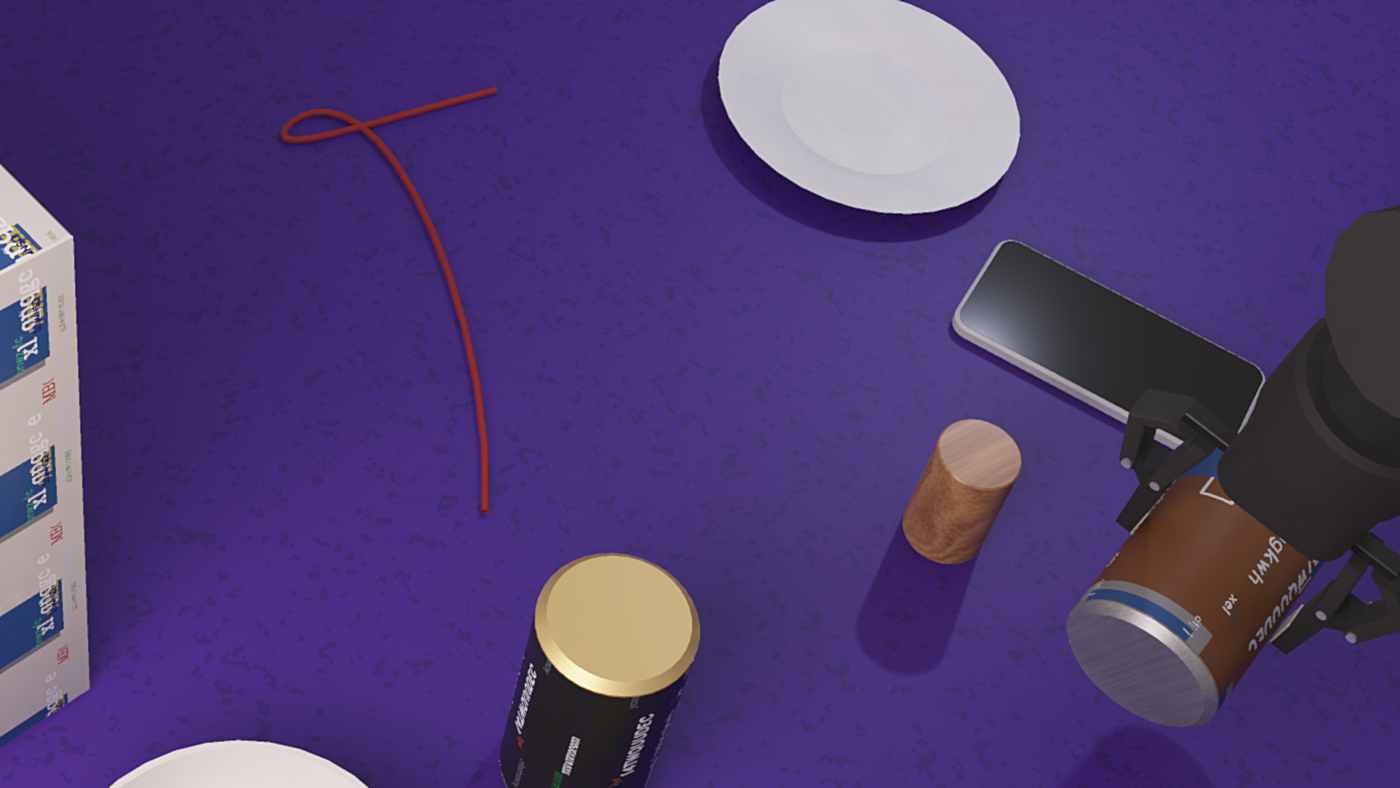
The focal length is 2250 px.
A straight line from the spot at (1291, 272) to the can at (1186, 603) would be 0.374 m long.
The direct distance between the phone at (1097, 340) and the plate at (869, 103) works out to 0.195 m.
The range from the camera to the plate at (869, 103) is 1.266 m.
